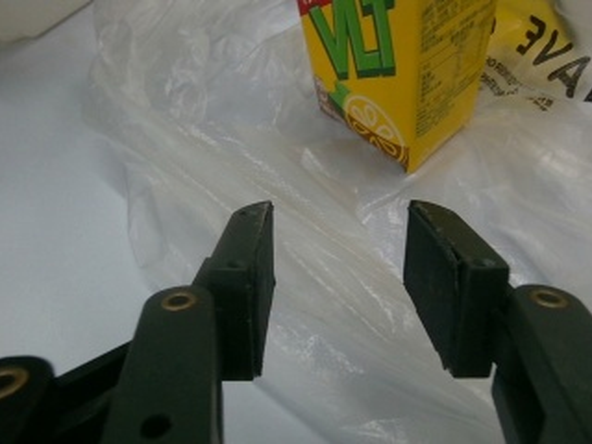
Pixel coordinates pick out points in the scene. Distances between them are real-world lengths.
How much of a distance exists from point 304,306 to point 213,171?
0.281 ft

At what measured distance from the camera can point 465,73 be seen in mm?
149

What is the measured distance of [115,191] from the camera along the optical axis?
210 mm

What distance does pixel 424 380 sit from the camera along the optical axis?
0.132m

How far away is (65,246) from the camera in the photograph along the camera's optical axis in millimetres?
198

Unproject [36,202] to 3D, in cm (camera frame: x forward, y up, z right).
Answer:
(21.8, 1.0, -13.6)

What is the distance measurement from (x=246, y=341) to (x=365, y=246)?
9.5 centimetres

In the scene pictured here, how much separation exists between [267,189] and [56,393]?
0.136 m

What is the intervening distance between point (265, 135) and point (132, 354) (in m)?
0.160

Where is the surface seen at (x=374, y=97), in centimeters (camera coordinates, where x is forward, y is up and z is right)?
(15.8, 5.0, 3.1)

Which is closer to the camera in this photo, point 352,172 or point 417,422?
point 417,422

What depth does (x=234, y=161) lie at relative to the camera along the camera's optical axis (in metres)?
0.202

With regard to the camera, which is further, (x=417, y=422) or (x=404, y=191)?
(x=404, y=191)

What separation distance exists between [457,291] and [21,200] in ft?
0.757

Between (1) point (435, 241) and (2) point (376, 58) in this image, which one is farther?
(2) point (376, 58)

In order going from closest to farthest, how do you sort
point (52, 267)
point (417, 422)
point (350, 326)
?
point (417, 422)
point (350, 326)
point (52, 267)

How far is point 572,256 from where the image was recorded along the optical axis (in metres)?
0.139

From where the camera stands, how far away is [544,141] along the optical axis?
15.9 cm

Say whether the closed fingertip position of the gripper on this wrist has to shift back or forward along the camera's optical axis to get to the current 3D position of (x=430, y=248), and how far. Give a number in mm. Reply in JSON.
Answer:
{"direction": "back", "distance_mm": 24}

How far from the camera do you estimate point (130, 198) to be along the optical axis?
206 mm

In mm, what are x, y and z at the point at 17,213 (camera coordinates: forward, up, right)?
(217, 4, -145)

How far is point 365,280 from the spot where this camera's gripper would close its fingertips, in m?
0.049

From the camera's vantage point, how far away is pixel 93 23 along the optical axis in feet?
0.979

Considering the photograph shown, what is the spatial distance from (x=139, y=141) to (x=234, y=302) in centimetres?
17.9

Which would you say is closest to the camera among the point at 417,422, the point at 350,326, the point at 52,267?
the point at 417,422

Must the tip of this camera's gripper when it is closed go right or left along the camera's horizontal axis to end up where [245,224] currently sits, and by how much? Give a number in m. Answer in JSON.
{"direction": "left", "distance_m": 0.026}

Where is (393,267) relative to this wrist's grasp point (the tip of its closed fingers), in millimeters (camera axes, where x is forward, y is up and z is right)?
(44, -11, 23)
